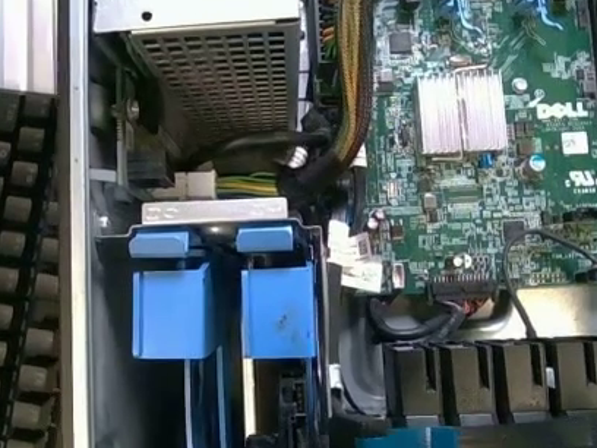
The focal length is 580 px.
If you measured straight from point (265,382) to point (18,384) with a ruler, what would you get? Measure in centimeters. Leave out the unit. 18.8
From the camera's point of view, is point (482,259) or point (310,420) farther away? point (482,259)
Work out how far point (37,40) is from the camera's viewpoint. Measure in centimeters. Leave out the unit. 35.0
Would point (18,384) be more than 72 cm from the camera in this shot? Write 1 for yes and 0 for no. 0
What distance is point (106,57) from the camera at? Measure in centimeters. Leave out the unit. 18.3
Is the gap between the camera and point (370,193) smaller than 70 cm? Write 1 for yes and 0 for no. 1
How much distance separates the camera from point (265,382)? Measure in centimeters. Leave out the unit. 17.6
